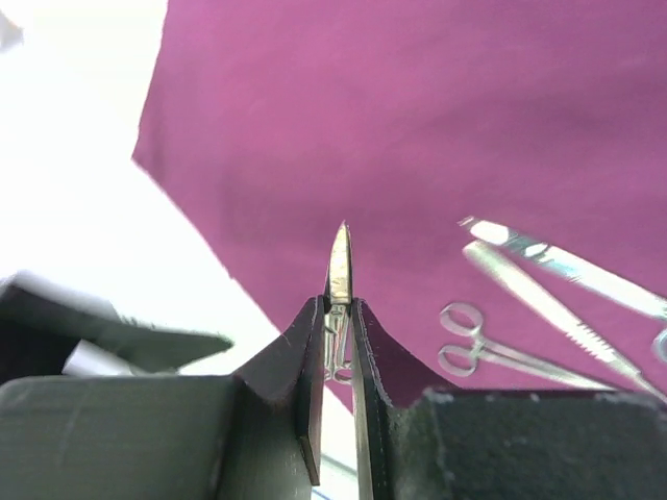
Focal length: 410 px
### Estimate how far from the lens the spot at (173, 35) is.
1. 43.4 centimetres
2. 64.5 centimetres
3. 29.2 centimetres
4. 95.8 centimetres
3.

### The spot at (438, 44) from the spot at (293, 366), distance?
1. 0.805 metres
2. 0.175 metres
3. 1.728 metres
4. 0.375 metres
2.

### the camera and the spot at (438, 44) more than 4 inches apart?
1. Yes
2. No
1.

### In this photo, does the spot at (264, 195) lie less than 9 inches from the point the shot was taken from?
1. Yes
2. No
2.

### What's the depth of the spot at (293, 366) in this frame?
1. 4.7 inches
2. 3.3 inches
2.

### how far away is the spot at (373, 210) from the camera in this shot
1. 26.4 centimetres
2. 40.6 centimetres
1.

